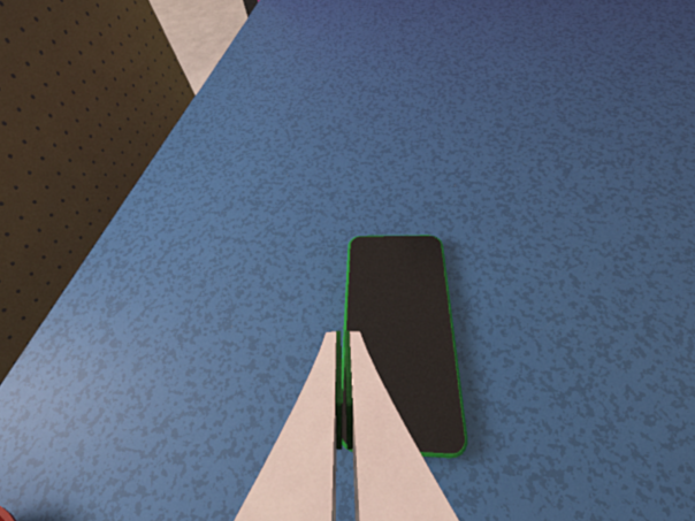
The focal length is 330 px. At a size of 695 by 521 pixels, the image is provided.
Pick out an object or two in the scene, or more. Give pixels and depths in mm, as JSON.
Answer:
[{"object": "phone", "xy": [407, 335], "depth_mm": 222}]

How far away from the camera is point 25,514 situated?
190 mm

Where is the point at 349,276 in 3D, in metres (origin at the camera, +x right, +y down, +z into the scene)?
(0.001, 0.012, 0.250)

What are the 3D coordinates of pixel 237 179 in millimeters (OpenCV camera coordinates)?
(-109, -80, 327)

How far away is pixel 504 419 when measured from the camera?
199 millimetres

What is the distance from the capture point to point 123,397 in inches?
8.74

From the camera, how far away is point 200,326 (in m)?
0.25

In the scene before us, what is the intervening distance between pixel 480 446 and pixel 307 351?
0.395ft

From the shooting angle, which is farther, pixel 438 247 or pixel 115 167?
pixel 115 167

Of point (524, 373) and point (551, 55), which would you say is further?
point (551, 55)

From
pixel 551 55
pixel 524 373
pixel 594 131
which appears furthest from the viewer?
pixel 551 55

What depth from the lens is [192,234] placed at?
0.966ft

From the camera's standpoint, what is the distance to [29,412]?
0.726 ft

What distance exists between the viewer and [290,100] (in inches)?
15.40

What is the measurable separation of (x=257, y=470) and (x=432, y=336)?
0.14 m

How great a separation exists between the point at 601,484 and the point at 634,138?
11.82 inches

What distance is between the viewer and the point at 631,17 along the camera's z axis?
42.7 centimetres

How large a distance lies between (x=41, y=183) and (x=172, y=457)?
18.67 inches
